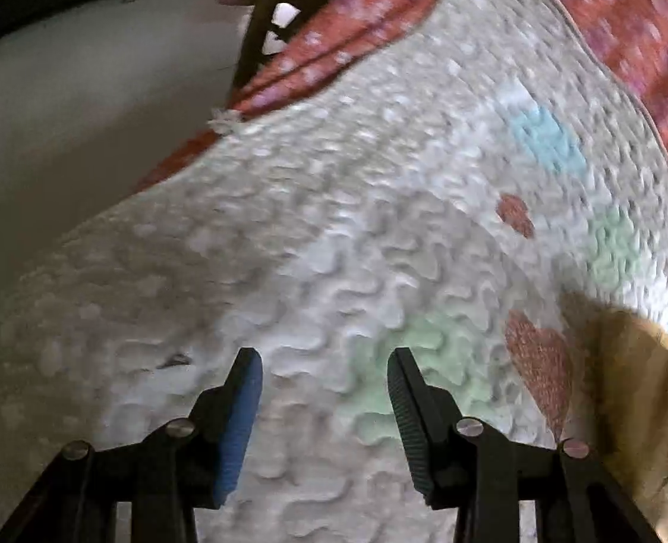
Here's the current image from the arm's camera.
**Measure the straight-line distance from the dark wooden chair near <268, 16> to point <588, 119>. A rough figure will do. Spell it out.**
Sixty-seven centimetres.

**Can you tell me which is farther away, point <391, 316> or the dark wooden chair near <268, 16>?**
The dark wooden chair near <268, 16>.

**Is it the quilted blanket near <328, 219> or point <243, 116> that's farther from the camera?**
Point <243, 116>.

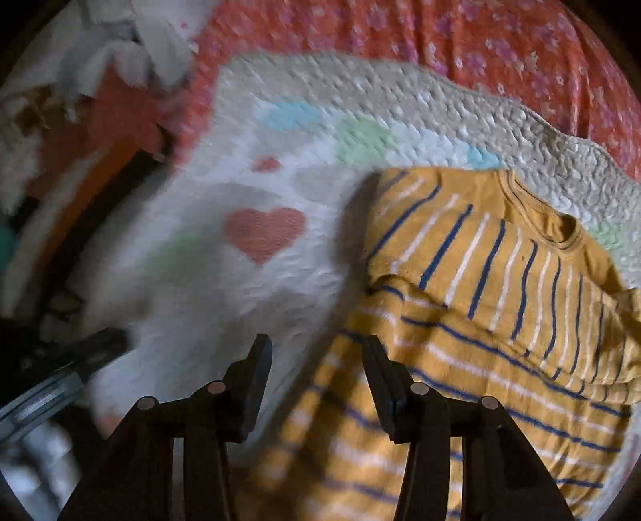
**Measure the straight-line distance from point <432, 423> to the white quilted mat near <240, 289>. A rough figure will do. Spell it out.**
Eighteen centimetres.

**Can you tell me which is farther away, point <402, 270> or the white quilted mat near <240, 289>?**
The white quilted mat near <240, 289>.

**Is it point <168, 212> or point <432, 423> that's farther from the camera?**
Point <168, 212>.

